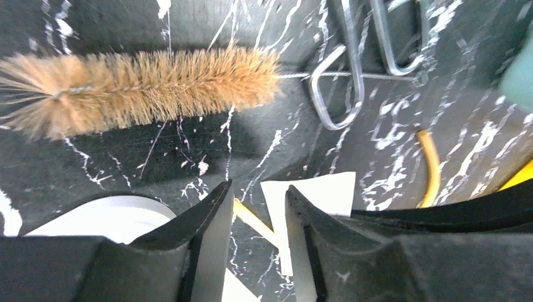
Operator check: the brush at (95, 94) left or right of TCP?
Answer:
left
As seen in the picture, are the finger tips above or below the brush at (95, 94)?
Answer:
below
